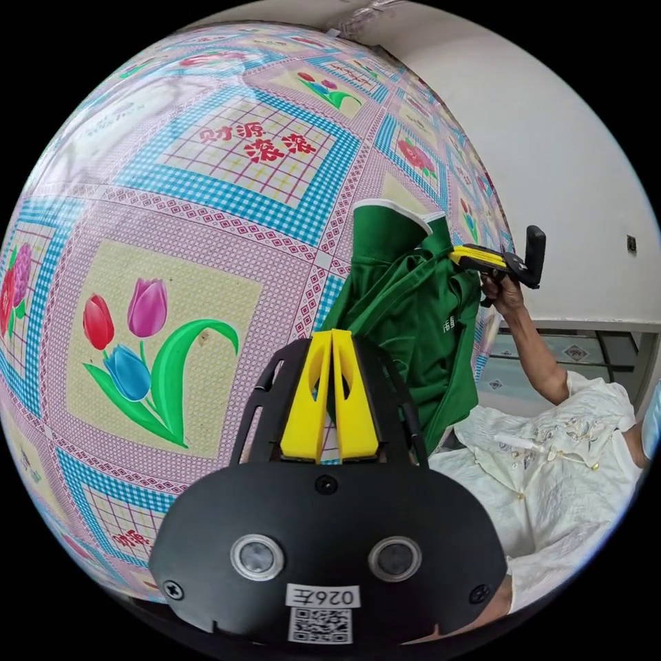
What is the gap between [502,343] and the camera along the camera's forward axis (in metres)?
2.47

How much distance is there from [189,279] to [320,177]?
0.644ft

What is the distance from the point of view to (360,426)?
7.1cm

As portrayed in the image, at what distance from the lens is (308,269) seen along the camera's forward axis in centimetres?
19.6

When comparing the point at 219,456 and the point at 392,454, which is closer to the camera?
the point at 392,454

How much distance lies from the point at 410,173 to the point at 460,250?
0.20 m

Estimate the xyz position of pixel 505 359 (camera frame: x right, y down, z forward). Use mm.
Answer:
(2516, 333, 2146)

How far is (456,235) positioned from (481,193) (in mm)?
679

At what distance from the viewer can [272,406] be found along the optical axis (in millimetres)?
75

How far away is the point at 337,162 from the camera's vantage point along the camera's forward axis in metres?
0.21

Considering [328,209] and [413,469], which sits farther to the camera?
[328,209]

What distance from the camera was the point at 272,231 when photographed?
0.569 ft

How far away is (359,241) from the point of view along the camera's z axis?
0.677 ft

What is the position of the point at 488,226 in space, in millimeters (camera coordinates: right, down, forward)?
(696, -492, 615)

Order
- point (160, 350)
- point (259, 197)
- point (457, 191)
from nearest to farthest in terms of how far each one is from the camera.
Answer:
point (160, 350) < point (259, 197) < point (457, 191)

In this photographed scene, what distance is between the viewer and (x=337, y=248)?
0.21 metres

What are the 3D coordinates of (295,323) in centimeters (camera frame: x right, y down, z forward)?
(-3.7, -1.3, 18.8)

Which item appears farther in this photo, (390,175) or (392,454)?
(390,175)

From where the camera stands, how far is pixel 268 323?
6.92 inches

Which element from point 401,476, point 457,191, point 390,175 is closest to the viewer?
point 401,476

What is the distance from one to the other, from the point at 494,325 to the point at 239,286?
2.867 ft

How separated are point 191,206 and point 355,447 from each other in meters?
0.23

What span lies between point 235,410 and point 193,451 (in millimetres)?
64
